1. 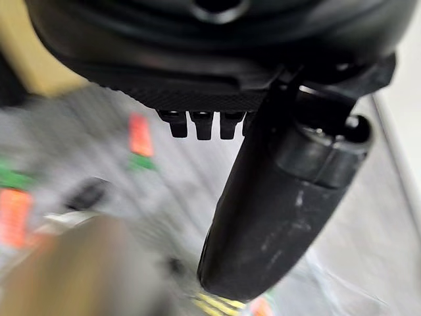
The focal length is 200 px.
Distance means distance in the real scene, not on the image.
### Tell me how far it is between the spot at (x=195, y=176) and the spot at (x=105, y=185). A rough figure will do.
280mm.

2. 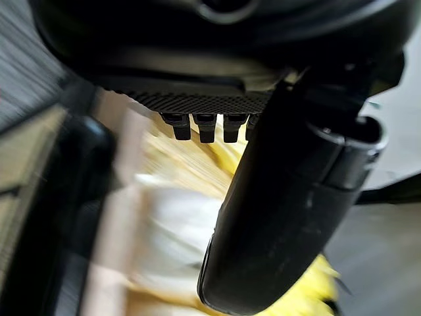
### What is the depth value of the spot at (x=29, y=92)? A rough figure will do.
636mm.

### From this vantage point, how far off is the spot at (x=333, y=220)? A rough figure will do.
51mm.

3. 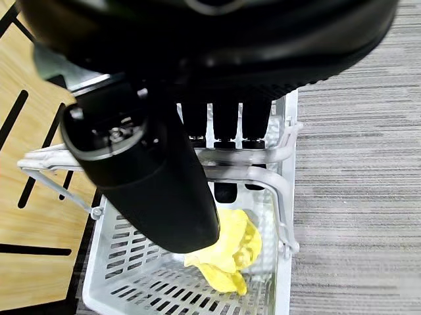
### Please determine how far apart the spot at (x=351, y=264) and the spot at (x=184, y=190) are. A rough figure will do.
655mm.

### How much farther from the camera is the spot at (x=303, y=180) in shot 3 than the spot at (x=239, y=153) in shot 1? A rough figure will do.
574mm.

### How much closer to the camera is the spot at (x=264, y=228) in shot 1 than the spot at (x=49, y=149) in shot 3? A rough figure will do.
99mm.

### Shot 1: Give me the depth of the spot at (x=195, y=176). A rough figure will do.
721mm.

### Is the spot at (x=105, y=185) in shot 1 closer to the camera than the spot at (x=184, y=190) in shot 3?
No.

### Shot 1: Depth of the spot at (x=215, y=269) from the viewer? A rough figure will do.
84mm.

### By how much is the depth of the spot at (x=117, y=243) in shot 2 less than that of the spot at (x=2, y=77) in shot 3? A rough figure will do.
271mm.

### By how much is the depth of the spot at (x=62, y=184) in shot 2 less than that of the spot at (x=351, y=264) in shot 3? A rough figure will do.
416mm.

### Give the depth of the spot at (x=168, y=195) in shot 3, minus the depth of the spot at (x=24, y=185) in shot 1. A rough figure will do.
-440mm.

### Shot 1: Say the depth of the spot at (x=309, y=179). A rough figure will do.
54mm.

